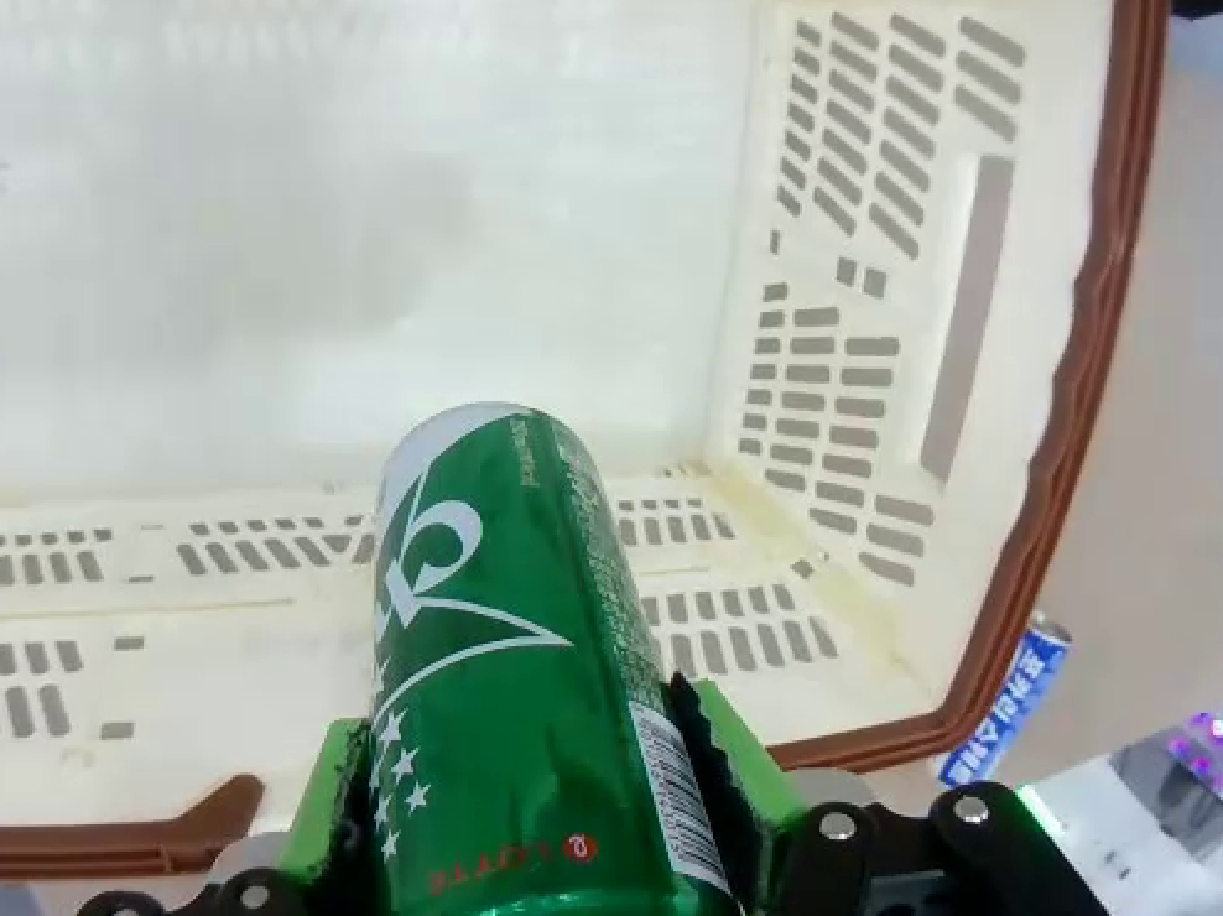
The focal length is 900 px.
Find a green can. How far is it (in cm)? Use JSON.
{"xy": [555, 902], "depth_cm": 9.3}
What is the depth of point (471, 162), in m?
0.342
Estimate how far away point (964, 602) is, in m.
0.249
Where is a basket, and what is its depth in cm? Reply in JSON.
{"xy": [120, 201], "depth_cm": 31.7}
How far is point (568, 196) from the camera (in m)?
0.356
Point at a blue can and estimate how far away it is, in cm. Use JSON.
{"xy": [1043, 647], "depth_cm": 50.7}
